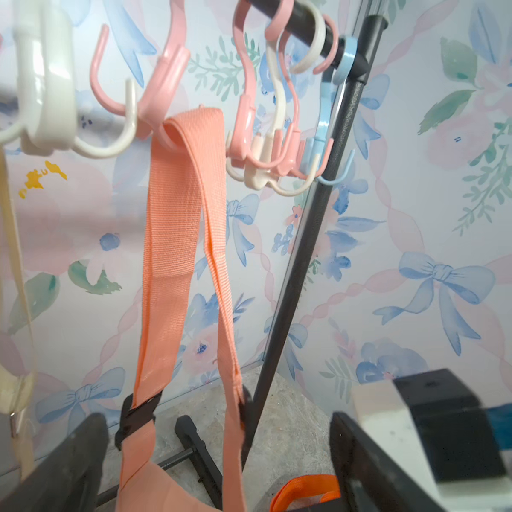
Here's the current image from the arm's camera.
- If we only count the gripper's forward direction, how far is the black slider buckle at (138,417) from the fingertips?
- 110mm.
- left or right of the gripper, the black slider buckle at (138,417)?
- Left.
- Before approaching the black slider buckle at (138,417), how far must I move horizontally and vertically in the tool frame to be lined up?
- 73mm left, then 148mm down.
